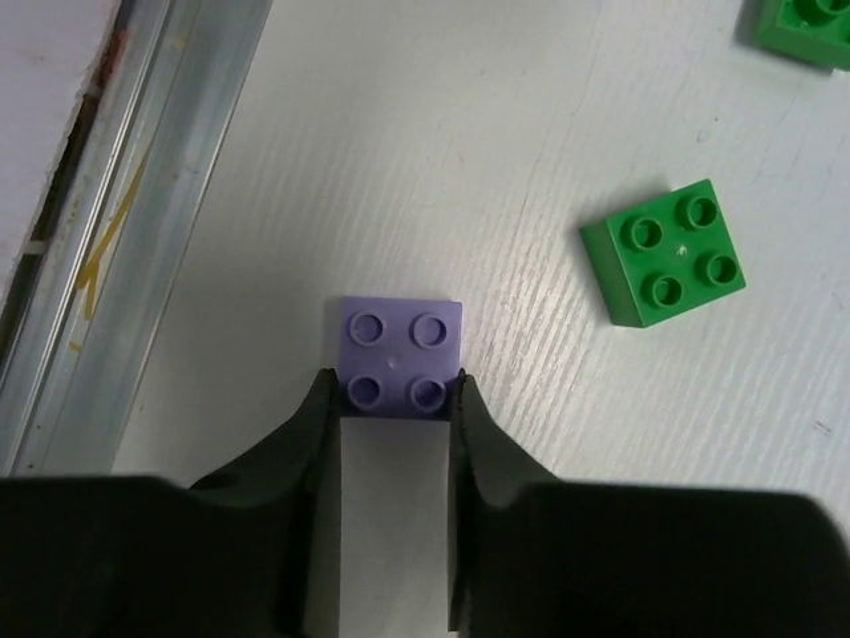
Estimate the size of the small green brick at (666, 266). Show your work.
Physical size ≈ 3.0 cm
Opposite edges: (643, 204), (683, 311)
Size in the image = sqrt((683 - 643)^2 + (311 - 204)^2) = 114 px
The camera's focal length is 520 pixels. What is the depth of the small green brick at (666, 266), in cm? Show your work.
Distance from the camera = focal length * physical size / size in the image = 520 * 3.0 / 114 = 13.7 cm
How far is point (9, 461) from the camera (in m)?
0.152
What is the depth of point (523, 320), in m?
0.154
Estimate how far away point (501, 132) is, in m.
0.151
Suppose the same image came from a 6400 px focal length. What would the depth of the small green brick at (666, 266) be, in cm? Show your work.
Distance from the camera = focal length * physical size / size in the image = 6400 * 3.0 / 114 = 168.4 cm
